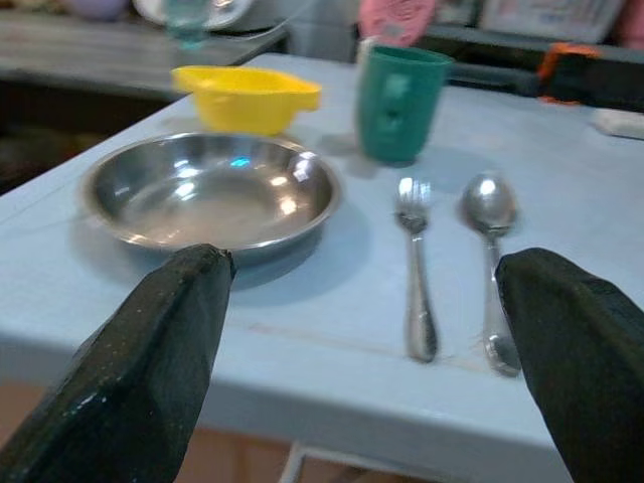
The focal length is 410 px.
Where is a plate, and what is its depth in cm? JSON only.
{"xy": [206, 191], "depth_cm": 29.5}
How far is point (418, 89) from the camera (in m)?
0.332
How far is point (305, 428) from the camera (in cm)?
17.4
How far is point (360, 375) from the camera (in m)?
0.179
